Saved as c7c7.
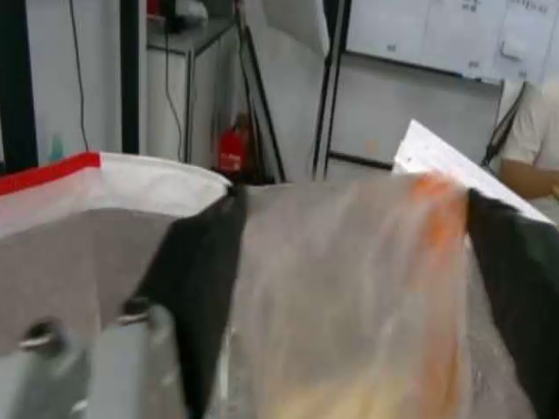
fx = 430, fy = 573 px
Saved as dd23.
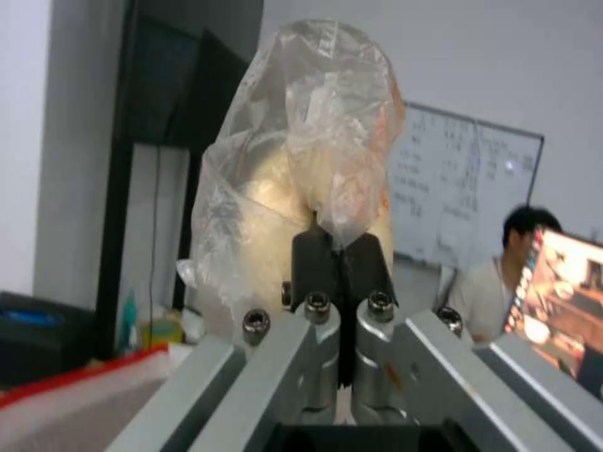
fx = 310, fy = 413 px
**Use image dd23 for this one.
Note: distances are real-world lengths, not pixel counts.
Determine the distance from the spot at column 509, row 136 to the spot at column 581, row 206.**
0.79 m

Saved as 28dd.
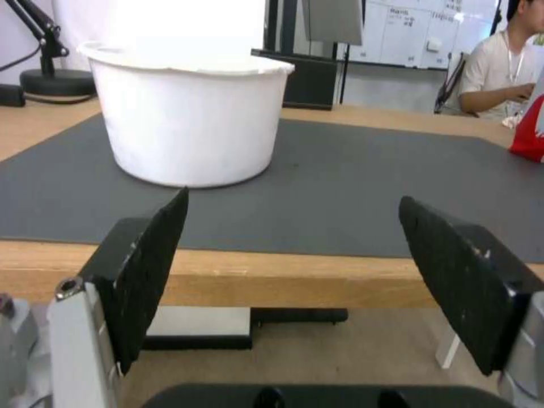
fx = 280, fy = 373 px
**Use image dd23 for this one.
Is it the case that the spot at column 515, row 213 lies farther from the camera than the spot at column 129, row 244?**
Yes

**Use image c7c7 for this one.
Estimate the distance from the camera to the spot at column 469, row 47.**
2.52 m

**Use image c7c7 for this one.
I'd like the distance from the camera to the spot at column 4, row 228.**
0.25 m

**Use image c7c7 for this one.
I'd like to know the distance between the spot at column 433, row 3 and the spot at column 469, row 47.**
0.31 m

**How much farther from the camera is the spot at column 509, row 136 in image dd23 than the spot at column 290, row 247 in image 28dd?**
2.37 m

